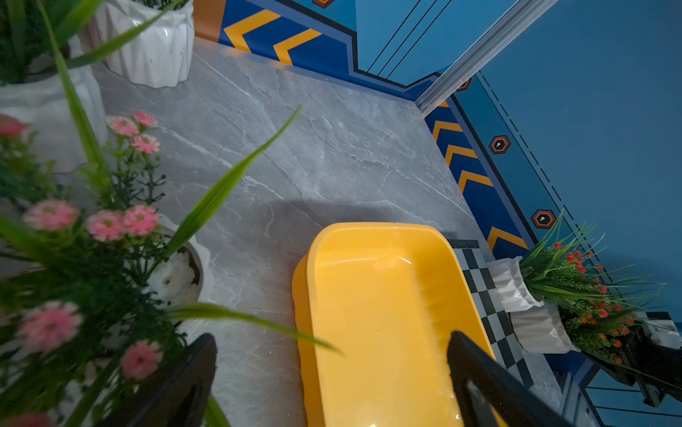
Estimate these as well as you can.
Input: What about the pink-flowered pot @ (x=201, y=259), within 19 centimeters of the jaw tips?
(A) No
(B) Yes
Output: B
